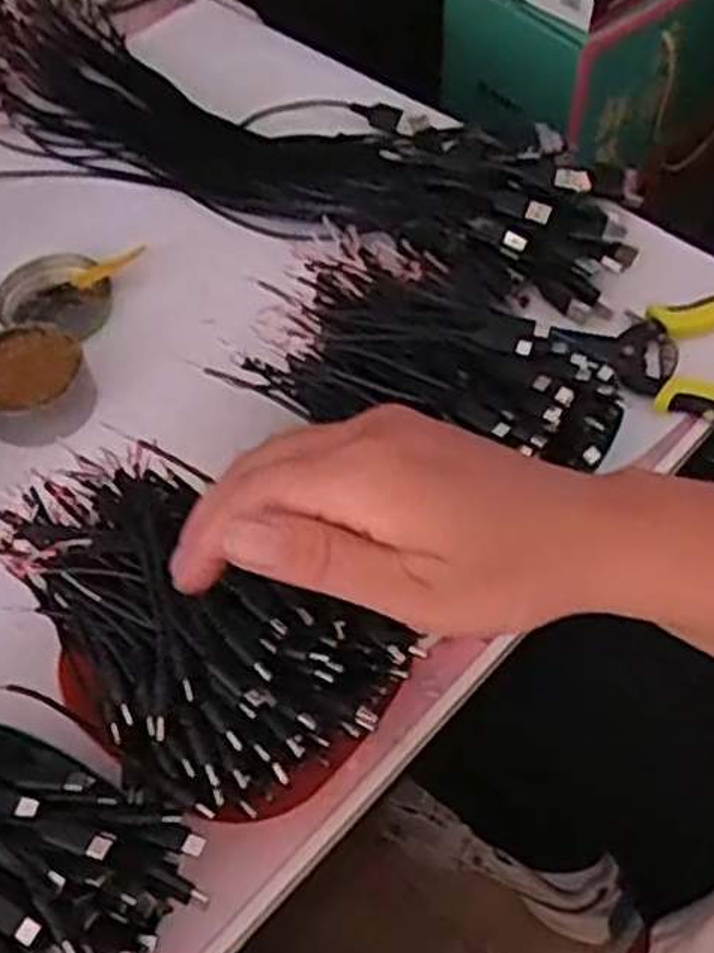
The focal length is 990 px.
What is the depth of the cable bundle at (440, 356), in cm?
48.0
